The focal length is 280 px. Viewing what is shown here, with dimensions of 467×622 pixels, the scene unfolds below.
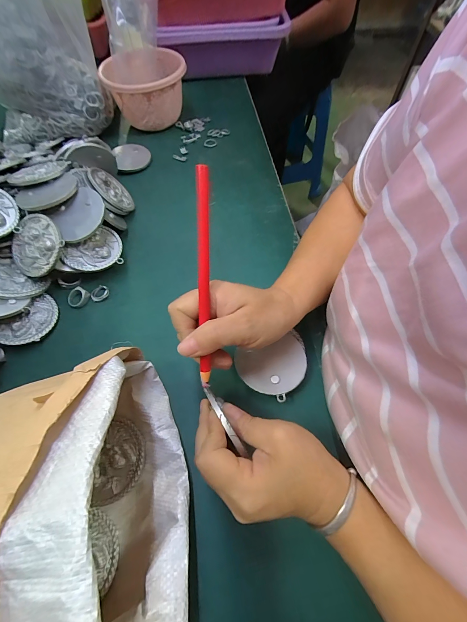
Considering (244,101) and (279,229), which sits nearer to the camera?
(279,229)

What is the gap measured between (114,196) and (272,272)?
0.836 ft

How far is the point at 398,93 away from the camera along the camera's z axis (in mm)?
1249

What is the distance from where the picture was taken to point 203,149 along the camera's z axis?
51.2 centimetres

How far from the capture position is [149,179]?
487 mm

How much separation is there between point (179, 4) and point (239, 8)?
11.1 centimetres

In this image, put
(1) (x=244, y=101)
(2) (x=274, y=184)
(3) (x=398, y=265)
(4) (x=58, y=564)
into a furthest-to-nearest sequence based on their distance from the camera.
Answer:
(1) (x=244, y=101)
(2) (x=274, y=184)
(3) (x=398, y=265)
(4) (x=58, y=564)

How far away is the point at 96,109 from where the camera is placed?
1.607 ft

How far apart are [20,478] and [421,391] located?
0.749ft

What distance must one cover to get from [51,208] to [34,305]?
12.1cm

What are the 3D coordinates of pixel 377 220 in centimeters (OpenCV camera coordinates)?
(10.6, -6.7, 20.6)

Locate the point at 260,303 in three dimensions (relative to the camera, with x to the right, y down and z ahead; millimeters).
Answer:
(22, -6, 224)

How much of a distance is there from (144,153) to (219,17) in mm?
291

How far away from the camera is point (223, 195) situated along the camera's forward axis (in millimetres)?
455

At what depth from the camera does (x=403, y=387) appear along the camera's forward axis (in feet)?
0.63

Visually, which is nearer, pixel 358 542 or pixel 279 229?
pixel 358 542

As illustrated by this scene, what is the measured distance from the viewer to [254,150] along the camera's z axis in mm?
504

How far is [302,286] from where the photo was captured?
0.857 ft

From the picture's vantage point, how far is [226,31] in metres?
0.54

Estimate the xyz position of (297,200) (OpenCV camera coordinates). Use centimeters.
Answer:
(31.6, -54.8, 138.6)

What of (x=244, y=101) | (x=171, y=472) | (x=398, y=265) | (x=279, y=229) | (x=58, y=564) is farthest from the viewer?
(x=244, y=101)

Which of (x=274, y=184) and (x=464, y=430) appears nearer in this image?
(x=464, y=430)

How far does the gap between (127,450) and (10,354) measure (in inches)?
7.34
